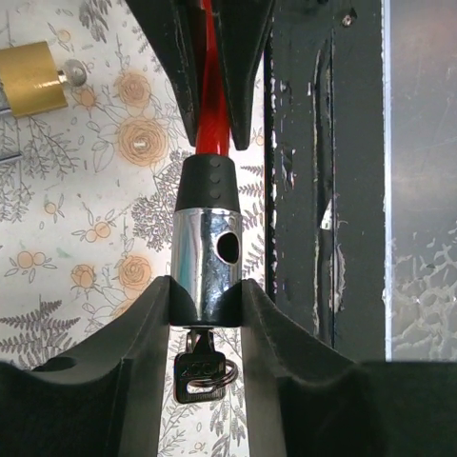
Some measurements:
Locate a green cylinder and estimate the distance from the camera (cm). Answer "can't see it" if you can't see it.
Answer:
can't see it
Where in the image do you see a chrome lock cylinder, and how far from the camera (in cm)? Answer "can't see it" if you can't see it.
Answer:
(207, 257), 13 cm
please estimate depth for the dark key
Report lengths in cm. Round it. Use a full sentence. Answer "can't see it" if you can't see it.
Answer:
The dark key lies at roughly 13 cm from the camera.
